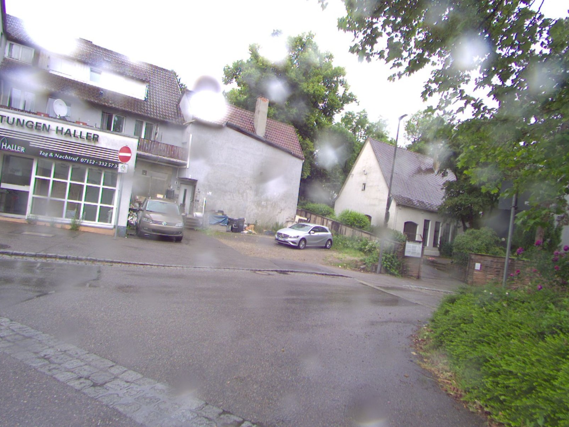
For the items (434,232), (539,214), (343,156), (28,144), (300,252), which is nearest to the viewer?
(539,214)

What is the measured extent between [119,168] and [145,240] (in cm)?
326

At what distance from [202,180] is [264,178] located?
4.77 metres

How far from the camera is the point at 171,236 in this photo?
14928mm

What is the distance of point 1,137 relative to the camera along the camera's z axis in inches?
508

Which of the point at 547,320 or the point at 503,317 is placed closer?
the point at 547,320

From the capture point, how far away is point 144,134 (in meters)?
24.5

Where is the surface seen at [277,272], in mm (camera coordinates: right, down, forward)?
(-249, 2036, 12631)

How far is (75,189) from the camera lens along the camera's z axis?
1374 centimetres

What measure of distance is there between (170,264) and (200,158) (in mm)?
16229

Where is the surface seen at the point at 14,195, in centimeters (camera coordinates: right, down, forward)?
(-1147, -72, 1536)

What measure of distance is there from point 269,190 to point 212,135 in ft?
18.9

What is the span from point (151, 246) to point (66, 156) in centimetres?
420

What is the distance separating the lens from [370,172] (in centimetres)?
3351

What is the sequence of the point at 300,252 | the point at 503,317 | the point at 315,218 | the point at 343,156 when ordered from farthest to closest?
the point at 343,156 → the point at 315,218 → the point at 300,252 → the point at 503,317

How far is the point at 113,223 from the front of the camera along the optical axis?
13550 millimetres

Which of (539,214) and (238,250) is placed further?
(238,250)

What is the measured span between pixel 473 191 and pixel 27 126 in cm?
2992

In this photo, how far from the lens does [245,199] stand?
26.8 metres

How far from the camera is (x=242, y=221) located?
25981mm

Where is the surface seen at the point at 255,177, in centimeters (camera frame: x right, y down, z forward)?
(-221, -264, 2708)

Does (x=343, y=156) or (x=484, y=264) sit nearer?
(x=484, y=264)

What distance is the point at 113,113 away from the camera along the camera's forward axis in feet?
76.8
